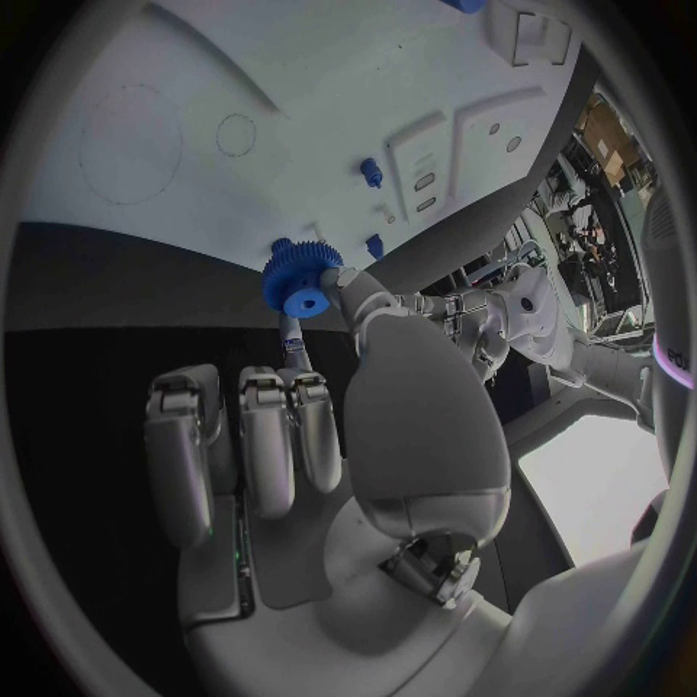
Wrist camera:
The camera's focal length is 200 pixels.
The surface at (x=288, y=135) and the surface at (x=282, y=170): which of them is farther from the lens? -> The surface at (x=282, y=170) is further away.
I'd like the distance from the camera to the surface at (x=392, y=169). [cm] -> I'd say 14.0 cm.
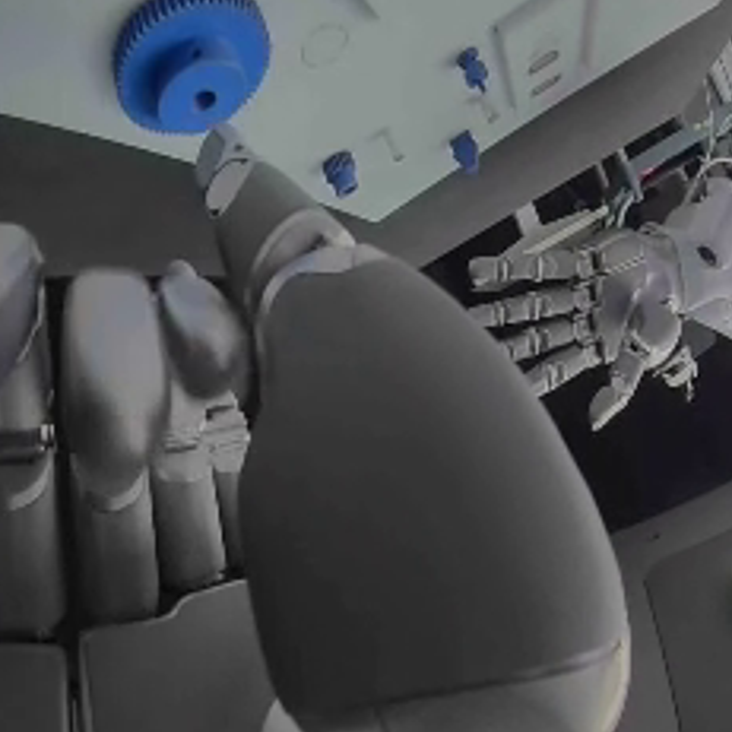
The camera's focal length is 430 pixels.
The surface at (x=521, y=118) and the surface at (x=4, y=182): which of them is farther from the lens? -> The surface at (x=521, y=118) is further away.
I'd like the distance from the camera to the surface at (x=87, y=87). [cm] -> I'd say 11.9 cm.
